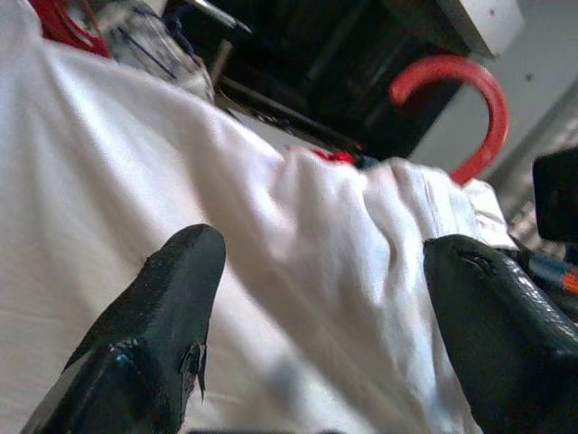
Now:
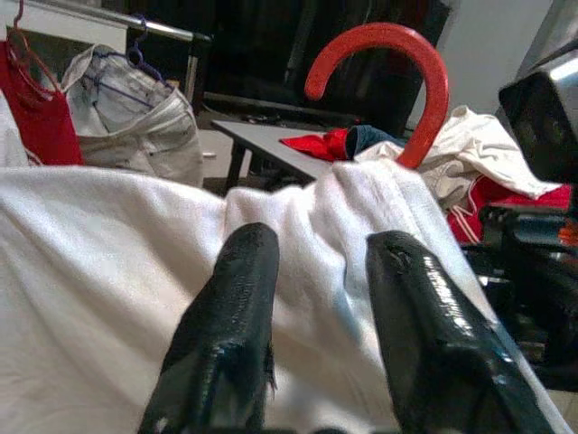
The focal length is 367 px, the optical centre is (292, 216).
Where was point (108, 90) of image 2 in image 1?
[135, 47]
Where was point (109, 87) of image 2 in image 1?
[137, 44]
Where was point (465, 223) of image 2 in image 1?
hidden
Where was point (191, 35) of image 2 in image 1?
[232, 21]
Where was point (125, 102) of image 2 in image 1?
[148, 64]
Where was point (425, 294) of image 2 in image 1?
on the gripper
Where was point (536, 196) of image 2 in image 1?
hidden
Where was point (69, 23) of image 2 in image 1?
out of view
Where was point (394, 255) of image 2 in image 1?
on the gripper
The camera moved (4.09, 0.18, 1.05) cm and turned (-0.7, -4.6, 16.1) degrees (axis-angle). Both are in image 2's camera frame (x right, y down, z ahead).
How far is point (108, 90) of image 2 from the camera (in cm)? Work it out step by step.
Same point in image 1: (135, 47)
Lens distortion: small
Without the rotation = (135, 47) rotated by (0.7, 4.6, -16.1) degrees = (128, 92)
Parallax in x = 128 - 108 = 20 px
Pixels from centre = 128 - 292 = -164 px
Depth = (focal length · move right - pixels from centre · move ahead) / parallax = (367 · 4.09 - (-164) · 1.05) / 20 = (1501.03 - (-172.2)) / 20 = 1673.23 / 20 = 83.7 cm
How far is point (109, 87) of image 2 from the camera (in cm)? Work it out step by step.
Same point in image 1: (137, 44)
Lens distortion: small
Without the rotation = (137, 44) rotated by (0.7, 4.6, -16.1) degrees = (129, 89)
Parallax in x = 129 - 109 = 20 px
Pixels from centre = 129 - 292 = -163 px
Depth = (focal length · move right - pixels from centre · move ahead) / parallax = (367 · 4.09 - (-163) · 1.05) / 20 = (1501.03 - (-171.15)) / 20 = 1672.18 / 20 = 83.6 cm
